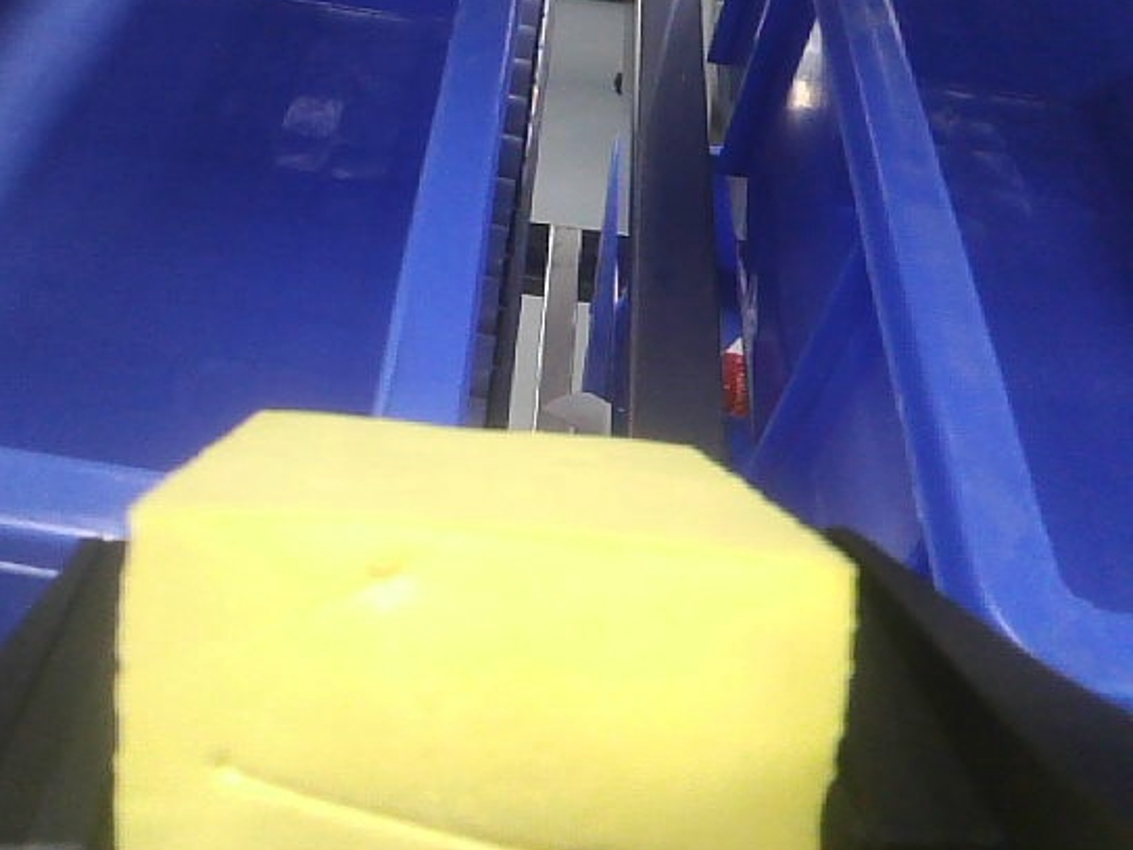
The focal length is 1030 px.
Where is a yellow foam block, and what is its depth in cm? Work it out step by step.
Pixel: (407, 640)
Opposite edges: (119, 635), (850, 635)
Size in the image = 850 - 119 = 731 px
Actual size ≈ 5.4 cm
Depth = focal length · actual size / size in the image = 1030 · 5.4 / 731 = 7.6 cm
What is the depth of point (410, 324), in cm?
23.4
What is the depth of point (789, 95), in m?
0.452
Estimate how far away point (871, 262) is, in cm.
26.5
